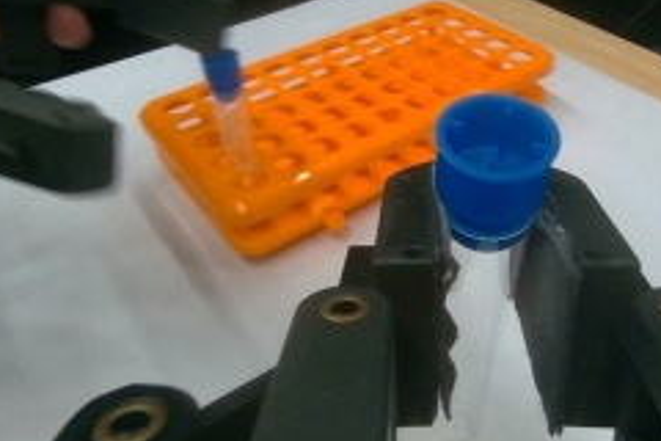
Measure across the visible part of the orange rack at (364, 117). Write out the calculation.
Physical size ≈ 24.2 cm
Edge pixels: (185, 186), (547, 53)
Size in pixels = √((547 - 185)² + (186 - 53)²) = 386 px
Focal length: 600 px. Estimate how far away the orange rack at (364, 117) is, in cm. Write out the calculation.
Distance from the camera = focal length × physical size / size in pixels = 600 × 24.2 / 386 = 37.6 cm
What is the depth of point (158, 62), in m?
0.490
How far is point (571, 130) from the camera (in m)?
0.414
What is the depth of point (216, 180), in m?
0.302
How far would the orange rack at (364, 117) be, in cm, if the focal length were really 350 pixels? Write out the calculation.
Distance from the camera = focal length × physical size / size in pixels = 350 × 24.2 / 386 = 21.9 cm
